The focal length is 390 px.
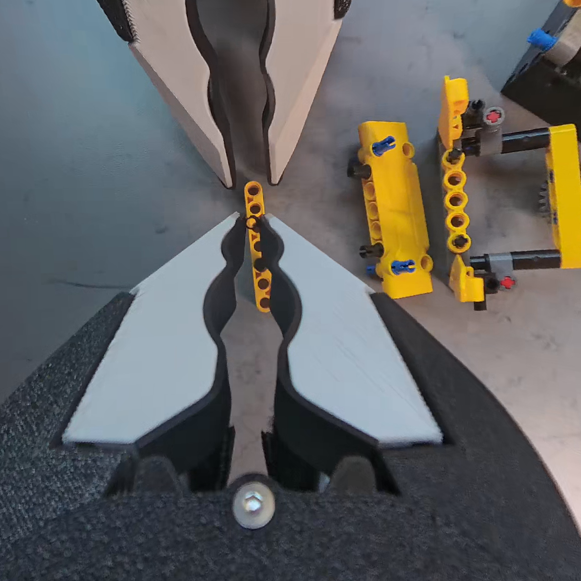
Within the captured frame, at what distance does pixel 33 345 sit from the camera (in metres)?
0.164

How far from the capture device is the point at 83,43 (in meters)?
0.160

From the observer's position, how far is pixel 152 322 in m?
0.085

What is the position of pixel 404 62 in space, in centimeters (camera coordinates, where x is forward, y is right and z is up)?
(17.0, 5.0, 10.3)

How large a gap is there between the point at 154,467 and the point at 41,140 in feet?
0.547

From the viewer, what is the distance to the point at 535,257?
0.159 m

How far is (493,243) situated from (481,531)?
143 millimetres

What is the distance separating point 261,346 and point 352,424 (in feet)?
0.343

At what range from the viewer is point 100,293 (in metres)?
0.165

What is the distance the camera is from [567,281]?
0.585 ft

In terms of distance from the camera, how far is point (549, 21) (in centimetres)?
16.7

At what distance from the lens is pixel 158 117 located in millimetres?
164

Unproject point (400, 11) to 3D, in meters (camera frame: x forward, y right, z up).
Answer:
(0.169, 0.049, 0.127)

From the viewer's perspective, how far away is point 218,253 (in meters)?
0.108

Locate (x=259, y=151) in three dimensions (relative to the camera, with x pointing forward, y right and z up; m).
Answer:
(0.168, -0.015, 0.063)
